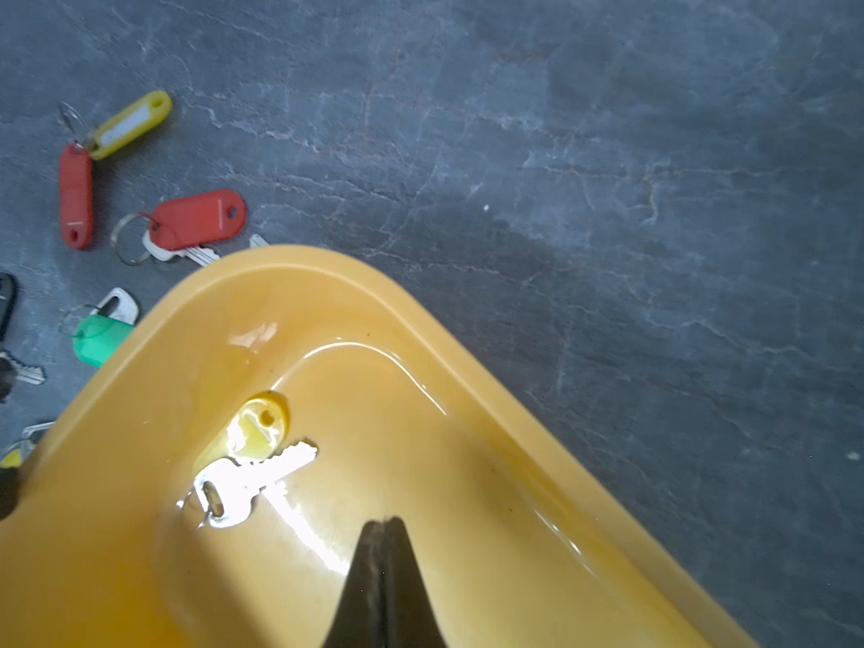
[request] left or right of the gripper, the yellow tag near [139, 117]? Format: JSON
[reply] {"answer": "left"}
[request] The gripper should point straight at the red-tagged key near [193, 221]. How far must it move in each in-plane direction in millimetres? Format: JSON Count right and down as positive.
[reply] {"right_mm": -89, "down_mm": -51}
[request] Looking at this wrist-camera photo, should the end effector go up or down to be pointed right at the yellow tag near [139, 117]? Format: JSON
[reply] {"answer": "up"}
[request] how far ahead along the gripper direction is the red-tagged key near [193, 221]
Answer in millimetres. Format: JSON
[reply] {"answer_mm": 107}
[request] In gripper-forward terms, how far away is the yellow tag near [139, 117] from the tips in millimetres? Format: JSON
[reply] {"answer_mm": 138}
